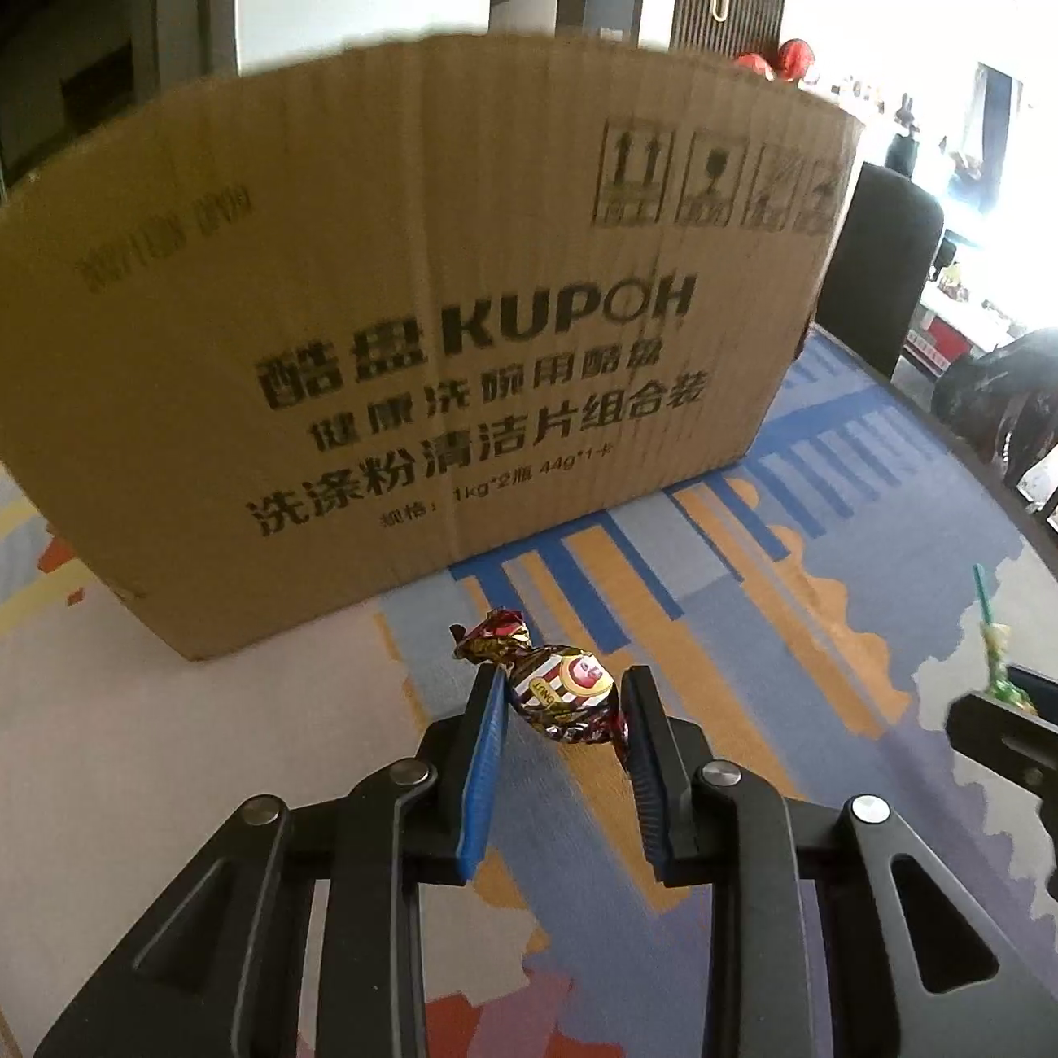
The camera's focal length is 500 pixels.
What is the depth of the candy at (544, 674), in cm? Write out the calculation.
Actual size ≈ 2.0 cm
Opposite edges: (521, 715), (561, 645)
Size in the image = √((561 - 521)² + (715 - 645)²) = 81 px
Distance from the camera = focal length · actual size / size in the image = 500 · 2.0 / 81 = 12.3 cm
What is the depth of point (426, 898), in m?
0.107
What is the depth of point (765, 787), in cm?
7.3
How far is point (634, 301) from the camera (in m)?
0.108
